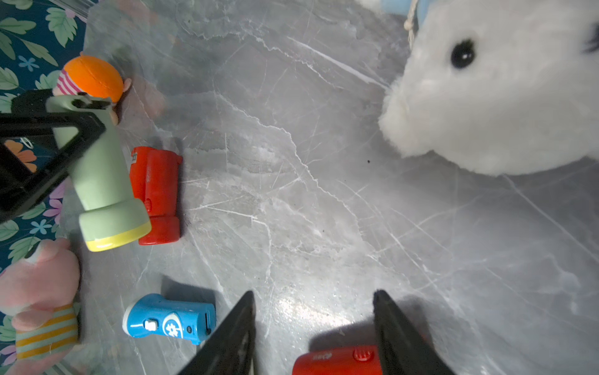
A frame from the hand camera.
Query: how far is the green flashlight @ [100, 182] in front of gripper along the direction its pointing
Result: 3.7 in
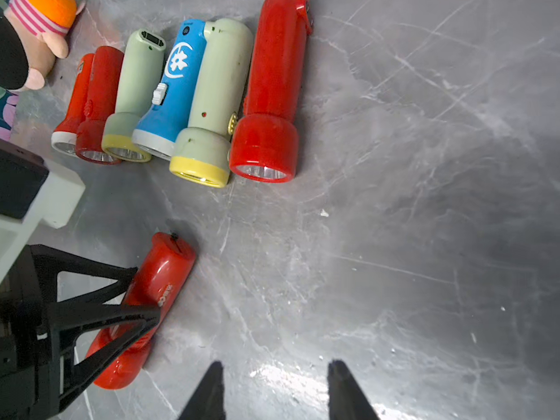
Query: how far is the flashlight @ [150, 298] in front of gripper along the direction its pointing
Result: 4.8 in
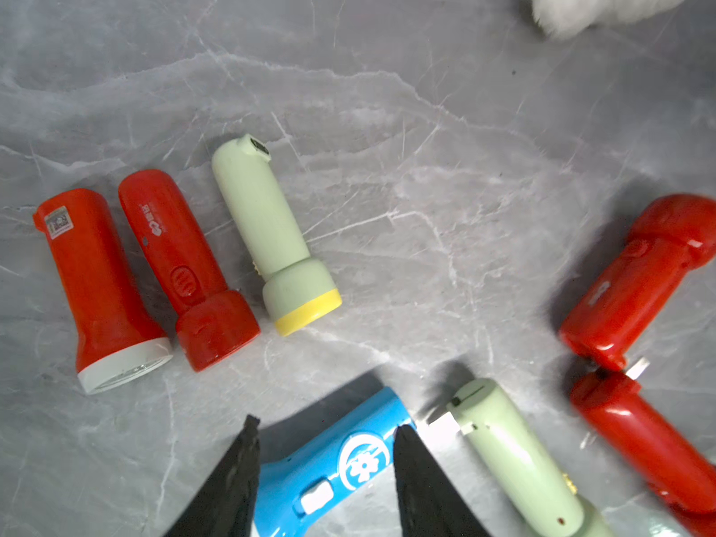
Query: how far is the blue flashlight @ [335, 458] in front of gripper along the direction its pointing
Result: 1.9 in
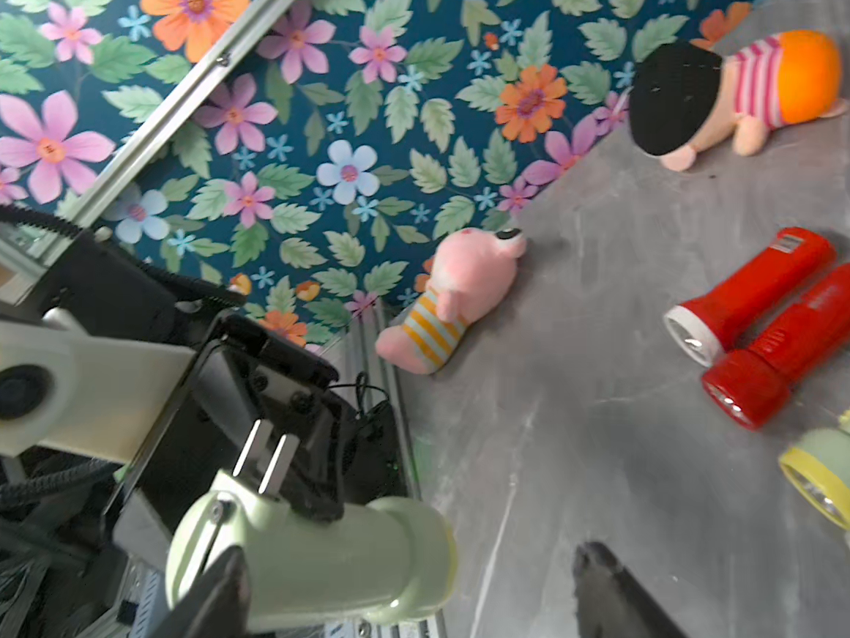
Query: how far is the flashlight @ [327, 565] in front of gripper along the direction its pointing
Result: 1.7 in
